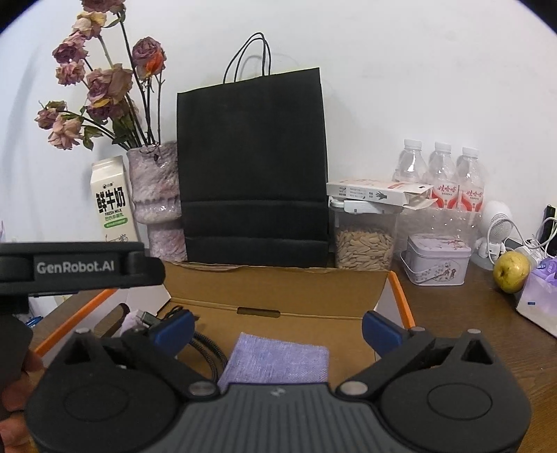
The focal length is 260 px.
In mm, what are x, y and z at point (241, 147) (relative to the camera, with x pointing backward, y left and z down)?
(-372, 59, -159)

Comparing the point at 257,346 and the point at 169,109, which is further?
the point at 169,109

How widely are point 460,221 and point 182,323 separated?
476 millimetres

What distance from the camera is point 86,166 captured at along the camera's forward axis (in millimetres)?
567

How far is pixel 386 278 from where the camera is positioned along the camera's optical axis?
10.82 inches

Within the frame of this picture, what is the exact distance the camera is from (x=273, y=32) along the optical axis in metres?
0.366

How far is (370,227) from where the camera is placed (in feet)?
1.265

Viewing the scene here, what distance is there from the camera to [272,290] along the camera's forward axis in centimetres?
31.5

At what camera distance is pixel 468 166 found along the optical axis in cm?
36.8

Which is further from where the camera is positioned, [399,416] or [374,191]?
[374,191]

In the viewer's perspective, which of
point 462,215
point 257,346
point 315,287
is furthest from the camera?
point 462,215

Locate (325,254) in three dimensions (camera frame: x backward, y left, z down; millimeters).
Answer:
(-400, -71, 4)

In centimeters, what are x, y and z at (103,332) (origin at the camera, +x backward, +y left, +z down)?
(-23.7, 20.3, 9.3)

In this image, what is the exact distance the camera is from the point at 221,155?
1.258 feet

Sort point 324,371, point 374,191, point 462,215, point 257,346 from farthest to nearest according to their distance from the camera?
point 462,215
point 374,191
point 257,346
point 324,371

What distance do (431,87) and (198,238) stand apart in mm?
522

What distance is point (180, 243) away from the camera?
481 millimetres

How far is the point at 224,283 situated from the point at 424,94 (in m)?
0.475

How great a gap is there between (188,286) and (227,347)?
4.50 inches

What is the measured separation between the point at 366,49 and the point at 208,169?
14.45 inches

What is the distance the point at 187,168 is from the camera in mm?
404

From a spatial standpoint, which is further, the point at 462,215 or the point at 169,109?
the point at 169,109

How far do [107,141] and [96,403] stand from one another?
0.711 meters
